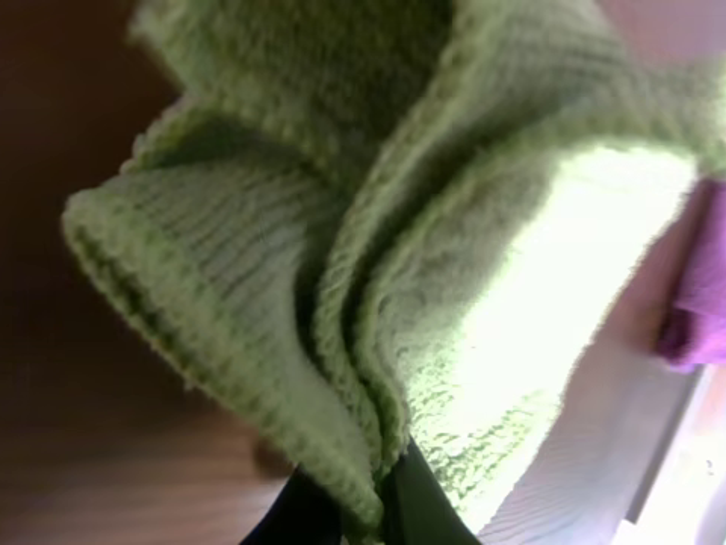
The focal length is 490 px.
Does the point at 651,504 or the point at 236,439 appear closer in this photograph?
the point at 236,439

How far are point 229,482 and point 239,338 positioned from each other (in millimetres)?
64

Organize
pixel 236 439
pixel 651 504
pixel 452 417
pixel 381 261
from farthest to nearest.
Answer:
pixel 651 504
pixel 452 417
pixel 236 439
pixel 381 261

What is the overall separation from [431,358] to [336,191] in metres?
0.055

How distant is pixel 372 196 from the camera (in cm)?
7.2

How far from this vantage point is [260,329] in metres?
0.064

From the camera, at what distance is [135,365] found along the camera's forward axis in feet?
0.274

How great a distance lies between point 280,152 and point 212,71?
0.014 m

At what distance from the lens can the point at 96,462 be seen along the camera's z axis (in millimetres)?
84

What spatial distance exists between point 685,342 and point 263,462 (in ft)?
1.398

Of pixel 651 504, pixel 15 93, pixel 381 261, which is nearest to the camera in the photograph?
pixel 15 93

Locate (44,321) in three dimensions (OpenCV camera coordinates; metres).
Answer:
(-0.046, 0.007, 0.070)

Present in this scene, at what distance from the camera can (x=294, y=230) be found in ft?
0.235

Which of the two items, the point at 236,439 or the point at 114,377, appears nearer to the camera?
the point at 114,377

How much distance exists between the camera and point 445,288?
103 mm

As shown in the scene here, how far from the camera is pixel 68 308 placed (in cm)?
7.2

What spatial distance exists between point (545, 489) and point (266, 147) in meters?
0.361

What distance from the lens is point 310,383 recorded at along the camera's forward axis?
70 millimetres

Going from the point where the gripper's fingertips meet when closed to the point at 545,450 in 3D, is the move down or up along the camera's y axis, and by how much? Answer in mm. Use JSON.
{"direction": "down", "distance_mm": 79}

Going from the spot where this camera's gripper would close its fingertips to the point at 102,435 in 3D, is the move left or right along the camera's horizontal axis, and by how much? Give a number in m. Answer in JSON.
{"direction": "left", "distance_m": 0.043}

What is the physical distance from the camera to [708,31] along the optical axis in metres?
0.268

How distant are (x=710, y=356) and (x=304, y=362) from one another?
47.7cm

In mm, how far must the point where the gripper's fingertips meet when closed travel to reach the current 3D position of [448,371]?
40

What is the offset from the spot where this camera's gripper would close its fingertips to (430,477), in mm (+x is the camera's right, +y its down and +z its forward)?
(12, -4, -24)

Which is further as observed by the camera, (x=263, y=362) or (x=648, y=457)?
(x=648, y=457)

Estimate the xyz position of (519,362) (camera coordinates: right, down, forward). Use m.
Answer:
(0.049, 0.028, 0.153)

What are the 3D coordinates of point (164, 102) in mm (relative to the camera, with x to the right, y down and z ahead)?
(-30, -26, 73)
